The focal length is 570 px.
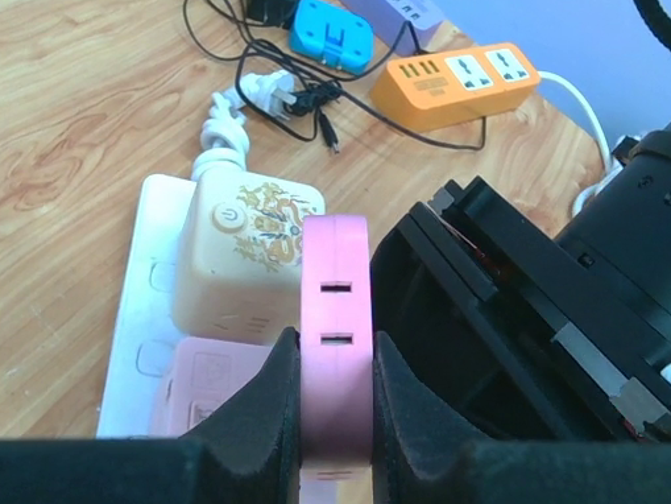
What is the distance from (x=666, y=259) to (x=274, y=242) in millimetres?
149

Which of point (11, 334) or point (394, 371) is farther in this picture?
point (11, 334)

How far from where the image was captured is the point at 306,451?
0.093 m

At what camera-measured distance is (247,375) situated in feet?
0.658

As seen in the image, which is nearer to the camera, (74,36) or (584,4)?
(74,36)

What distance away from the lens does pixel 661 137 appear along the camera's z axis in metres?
0.137

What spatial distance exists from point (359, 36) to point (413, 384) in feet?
1.330

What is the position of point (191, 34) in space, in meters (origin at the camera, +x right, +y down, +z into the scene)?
(-0.100, -0.151, 0.404)

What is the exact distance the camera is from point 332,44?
441 millimetres

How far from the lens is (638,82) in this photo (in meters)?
0.545

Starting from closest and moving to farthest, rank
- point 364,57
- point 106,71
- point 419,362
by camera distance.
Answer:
point 419,362, point 106,71, point 364,57

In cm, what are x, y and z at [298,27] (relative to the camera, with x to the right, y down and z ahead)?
(-2.8, -16.9, 43.5)

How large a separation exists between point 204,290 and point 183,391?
0.152 ft

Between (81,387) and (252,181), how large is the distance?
12.4 cm

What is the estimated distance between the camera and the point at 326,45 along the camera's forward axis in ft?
1.434

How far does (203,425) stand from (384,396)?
1.24 inches

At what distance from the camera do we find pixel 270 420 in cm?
8.8

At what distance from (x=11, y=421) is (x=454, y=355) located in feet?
0.651

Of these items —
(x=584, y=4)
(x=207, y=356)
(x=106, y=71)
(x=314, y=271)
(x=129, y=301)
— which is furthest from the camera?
(x=584, y=4)

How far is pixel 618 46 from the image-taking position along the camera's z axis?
1.757 ft

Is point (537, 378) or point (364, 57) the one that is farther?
point (364, 57)

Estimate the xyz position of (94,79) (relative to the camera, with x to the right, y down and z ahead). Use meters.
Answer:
(-0.148, -0.105, 0.354)

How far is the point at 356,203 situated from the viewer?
38.7 cm
